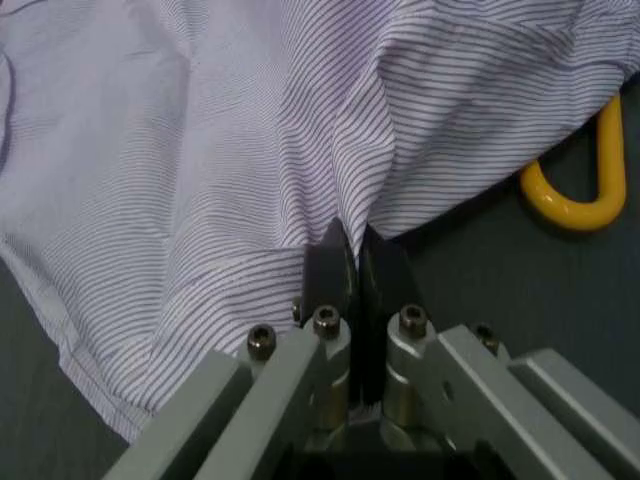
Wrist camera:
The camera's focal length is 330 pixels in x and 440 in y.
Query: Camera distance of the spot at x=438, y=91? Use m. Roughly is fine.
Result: The spot at x=438, y=91 sits about 0.14 m away.
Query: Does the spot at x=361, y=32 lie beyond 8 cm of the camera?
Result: yes
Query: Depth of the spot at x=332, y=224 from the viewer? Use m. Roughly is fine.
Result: Close to 0.13 m.
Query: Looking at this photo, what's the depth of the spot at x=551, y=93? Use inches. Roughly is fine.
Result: It's 6 in away.
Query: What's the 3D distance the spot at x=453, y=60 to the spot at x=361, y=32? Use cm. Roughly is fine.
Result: 4 cm
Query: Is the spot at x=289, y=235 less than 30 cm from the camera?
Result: yes
